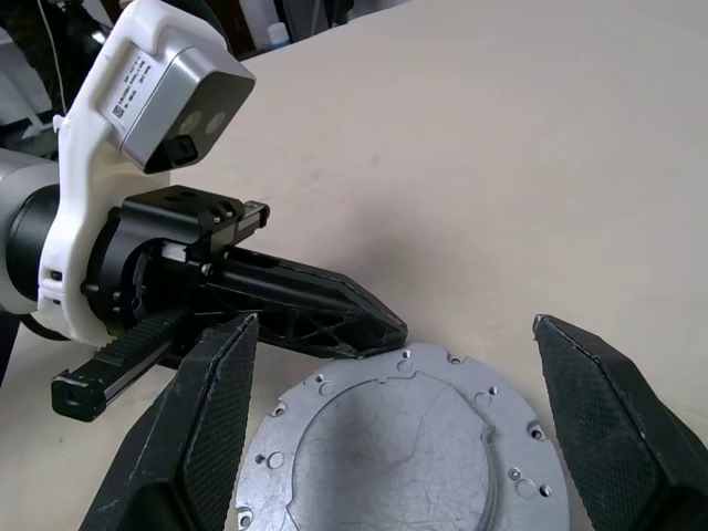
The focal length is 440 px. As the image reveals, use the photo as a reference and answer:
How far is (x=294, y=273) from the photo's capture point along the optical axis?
148mm

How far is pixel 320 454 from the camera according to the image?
0.12 meters

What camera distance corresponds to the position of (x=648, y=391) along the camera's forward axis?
0.235 ft

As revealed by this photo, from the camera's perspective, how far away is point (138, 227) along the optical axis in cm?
13.6

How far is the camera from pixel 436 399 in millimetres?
130

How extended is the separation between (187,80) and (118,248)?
2.18 inches

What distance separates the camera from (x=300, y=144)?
36.9cm

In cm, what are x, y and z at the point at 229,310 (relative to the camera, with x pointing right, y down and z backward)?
(-3.9, 1.5, -14.4)

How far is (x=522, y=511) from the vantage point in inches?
4.24

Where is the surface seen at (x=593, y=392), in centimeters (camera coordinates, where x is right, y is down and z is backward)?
(4.4, 2.3, -7.7)

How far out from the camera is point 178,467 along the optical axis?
6.1 centimetres

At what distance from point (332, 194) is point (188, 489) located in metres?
0.26

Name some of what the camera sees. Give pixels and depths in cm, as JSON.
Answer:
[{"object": "lid", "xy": [404, 444], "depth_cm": 12.3}]

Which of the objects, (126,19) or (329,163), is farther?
(329,163)

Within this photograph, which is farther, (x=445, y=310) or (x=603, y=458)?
(x=445, y=310)

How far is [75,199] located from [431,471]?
131mm

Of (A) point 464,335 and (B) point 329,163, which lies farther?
(B) point 329,163
